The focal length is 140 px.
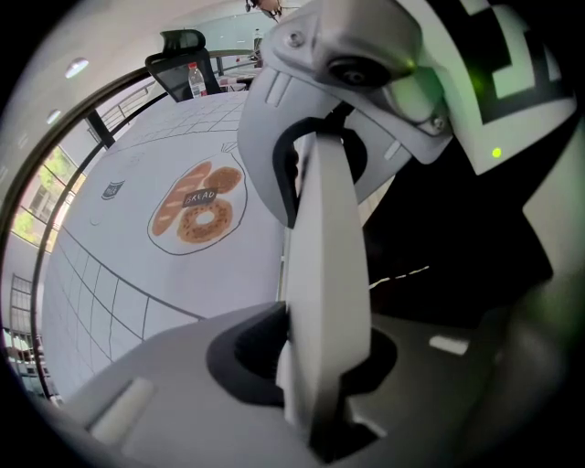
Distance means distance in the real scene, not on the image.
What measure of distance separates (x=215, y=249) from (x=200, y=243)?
1.9 cm

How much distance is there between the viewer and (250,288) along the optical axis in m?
0.116

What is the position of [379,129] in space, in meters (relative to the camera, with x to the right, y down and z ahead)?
(0.053, -0.067, 0.067)

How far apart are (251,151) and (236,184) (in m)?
0.091

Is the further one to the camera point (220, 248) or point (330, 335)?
point (220, 248)

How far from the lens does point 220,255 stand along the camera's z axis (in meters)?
0.125

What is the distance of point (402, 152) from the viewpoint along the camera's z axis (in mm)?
75

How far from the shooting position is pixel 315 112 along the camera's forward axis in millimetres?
63

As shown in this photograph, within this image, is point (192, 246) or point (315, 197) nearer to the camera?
point (315, 197)

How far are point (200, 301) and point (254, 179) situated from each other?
0.118 m

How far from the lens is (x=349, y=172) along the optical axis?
72 mm

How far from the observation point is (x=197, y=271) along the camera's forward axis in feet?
0.378

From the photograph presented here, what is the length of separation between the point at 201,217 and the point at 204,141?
0.180 metres

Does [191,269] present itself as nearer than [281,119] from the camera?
No

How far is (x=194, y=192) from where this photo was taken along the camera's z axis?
0.153 m

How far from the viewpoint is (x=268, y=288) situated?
118 mm

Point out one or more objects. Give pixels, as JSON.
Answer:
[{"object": "water bottle", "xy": [194, 81]}]

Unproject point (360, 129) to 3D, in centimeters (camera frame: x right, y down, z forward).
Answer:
(4.1, -6.6, 7.0)
